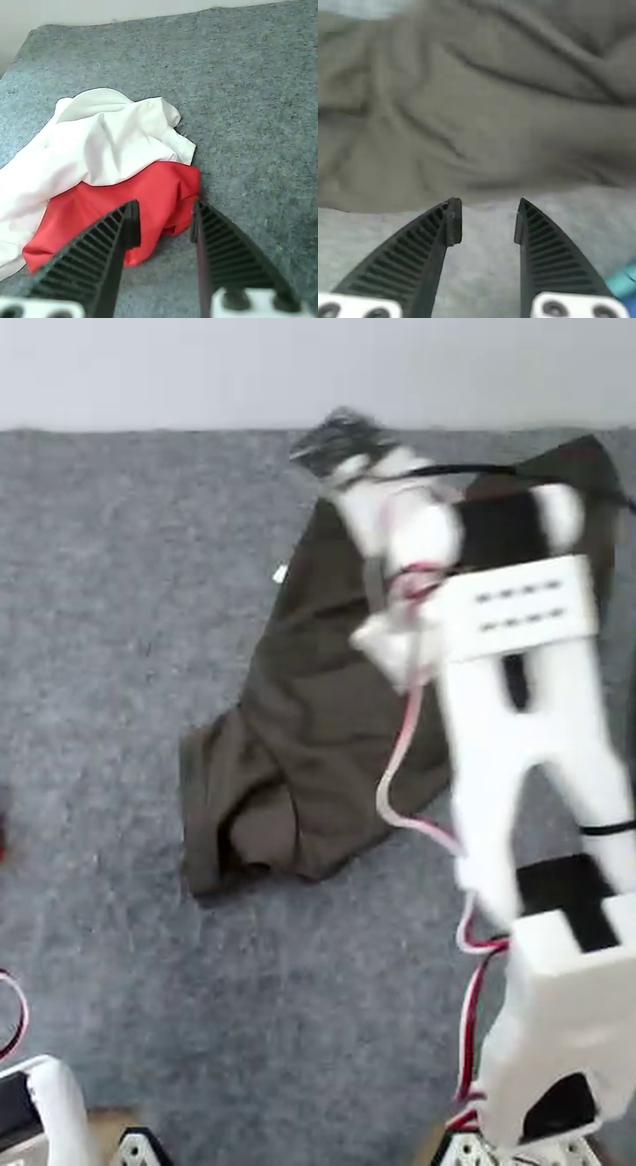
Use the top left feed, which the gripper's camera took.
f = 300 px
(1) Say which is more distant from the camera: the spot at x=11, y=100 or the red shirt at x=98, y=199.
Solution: The spot at x=11, y=100.
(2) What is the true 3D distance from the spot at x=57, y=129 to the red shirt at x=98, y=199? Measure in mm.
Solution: About 99 mm.
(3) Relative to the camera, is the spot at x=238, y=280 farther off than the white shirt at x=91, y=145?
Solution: No.
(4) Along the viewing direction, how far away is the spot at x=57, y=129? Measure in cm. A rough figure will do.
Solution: About 34 cm.
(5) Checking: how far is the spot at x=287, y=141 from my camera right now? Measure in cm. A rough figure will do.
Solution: About 33 cm.
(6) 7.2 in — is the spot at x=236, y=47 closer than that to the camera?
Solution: No.
